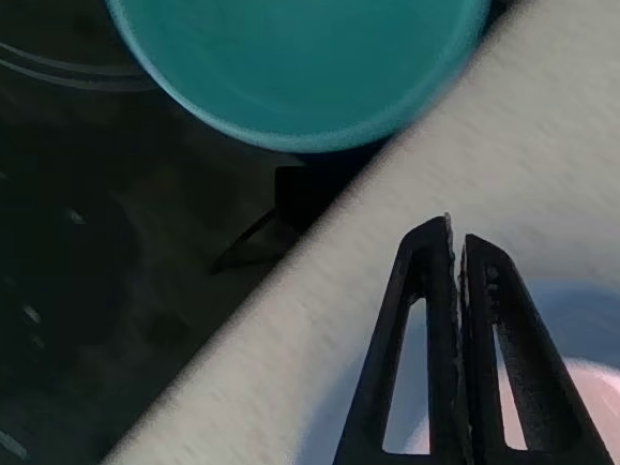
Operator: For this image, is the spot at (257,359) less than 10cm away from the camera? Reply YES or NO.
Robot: NO.
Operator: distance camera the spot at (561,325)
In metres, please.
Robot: ~0.289m.
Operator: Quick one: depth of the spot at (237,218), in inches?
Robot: ~11.4in.
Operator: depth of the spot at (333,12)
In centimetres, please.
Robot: ~25.3cm.
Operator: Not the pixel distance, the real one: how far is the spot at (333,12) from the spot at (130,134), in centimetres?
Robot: ~9.4cm.
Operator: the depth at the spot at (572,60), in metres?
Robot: ~0.281m.
